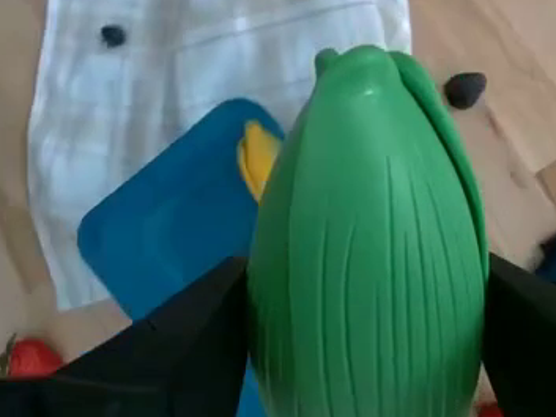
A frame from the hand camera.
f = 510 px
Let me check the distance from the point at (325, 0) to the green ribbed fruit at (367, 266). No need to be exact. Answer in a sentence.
It's about 273 mm.
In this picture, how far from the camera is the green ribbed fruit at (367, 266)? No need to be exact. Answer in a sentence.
The depth is 75 mm.
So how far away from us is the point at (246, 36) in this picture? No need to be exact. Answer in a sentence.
It's 325 mm away.
